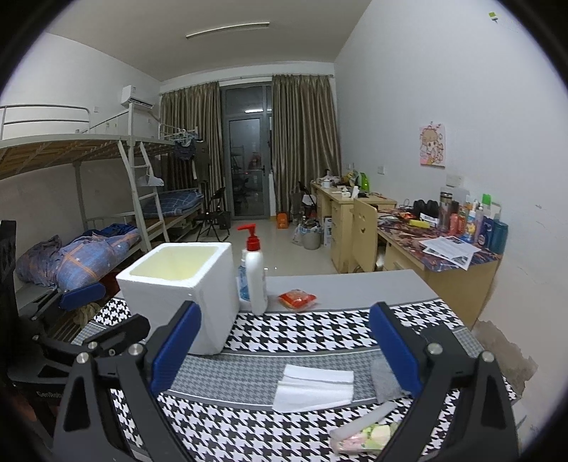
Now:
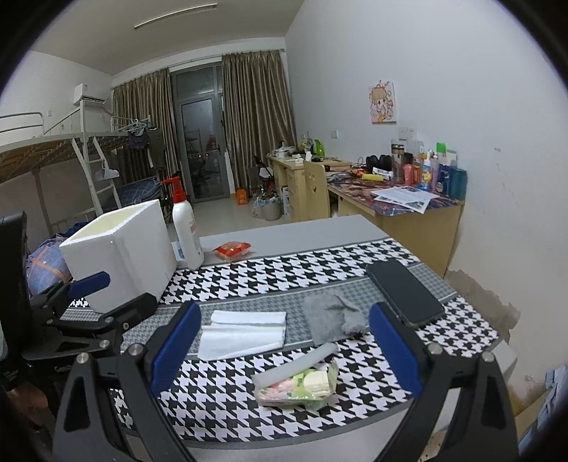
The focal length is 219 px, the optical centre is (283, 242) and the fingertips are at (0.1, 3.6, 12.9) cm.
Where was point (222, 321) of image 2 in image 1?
[294, 376]
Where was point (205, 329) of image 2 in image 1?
[281, 384]
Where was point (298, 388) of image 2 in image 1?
[369, 441]
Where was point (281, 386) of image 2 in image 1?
[354, 438]
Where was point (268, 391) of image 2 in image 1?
[344, 443]
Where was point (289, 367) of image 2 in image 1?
[359, 422]
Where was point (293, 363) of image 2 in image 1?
[361, 419]
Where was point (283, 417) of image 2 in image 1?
[349, 460]
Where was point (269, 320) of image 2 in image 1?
[340, 379]
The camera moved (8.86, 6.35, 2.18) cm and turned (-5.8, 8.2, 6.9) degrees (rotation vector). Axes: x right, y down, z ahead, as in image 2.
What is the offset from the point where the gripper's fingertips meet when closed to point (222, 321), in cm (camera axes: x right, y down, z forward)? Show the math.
Same point in image 1: (294, 376)
Lens distortion: too large to triangulate
Depth by eye: about 30.1 cm
Right of the camera: about -9.2 cm
Down from the camera: about 11.7 cm
From the fingertips = (right, down, depth) - fingertips = (-9.2, 11.7, 30.1) - (0.1, 3.6, 12.9) = (-9.3, 8.1, 17.2) cm
Between the fingers? no
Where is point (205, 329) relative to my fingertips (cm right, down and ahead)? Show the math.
Same point in image 1: (281, 384)
Lens distortion: too large to triangulate
Depth by eye: about 27.5 cm
Right of the camera: about -11.0 cm
Down from the camera: about 12.2 cm
From the fingertips = (right, down, depth) - fingertips = (-11.0, 12.2, 27.5) - (0.1, 3.6, 12.9) = (-11.1, 8.6, 14.6) cm
Between the fingers? no
